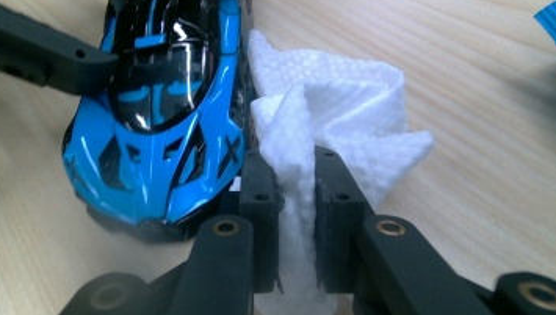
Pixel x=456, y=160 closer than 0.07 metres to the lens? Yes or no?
no

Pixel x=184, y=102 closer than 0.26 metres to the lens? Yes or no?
yes

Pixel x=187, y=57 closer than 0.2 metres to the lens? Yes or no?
yes

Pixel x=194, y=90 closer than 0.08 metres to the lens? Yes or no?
no

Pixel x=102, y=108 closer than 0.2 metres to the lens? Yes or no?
yes

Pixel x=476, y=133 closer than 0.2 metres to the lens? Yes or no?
yes

